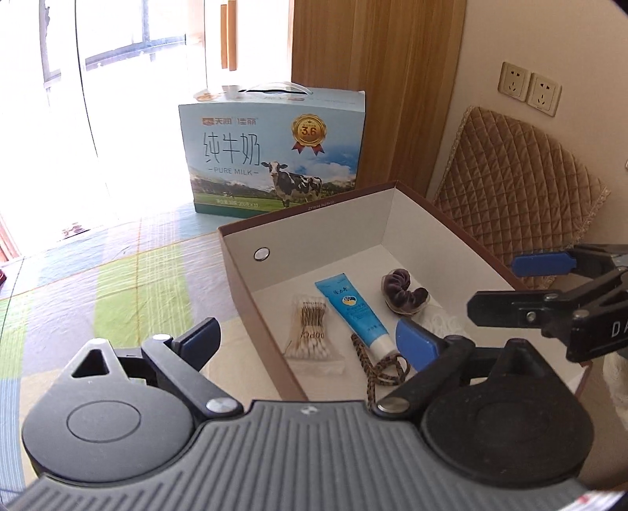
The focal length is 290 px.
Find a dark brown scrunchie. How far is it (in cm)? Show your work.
Position in the image: (404, 302)
Endpoints: (384, 275), (419, 310)
Apparent size = √((419 − 384)² + (310 − 275)²) = 49 px
Actual size ≈ 6.1 cm
Depth = focal length × actual size ÷ apparent size = 290 × 6.1 ÷ 49 = 36.1 cm
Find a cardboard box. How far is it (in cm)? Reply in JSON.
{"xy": [258, 151], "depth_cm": 40.6}
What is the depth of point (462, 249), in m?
0.315
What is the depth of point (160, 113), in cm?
125.3
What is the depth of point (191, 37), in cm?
102.7
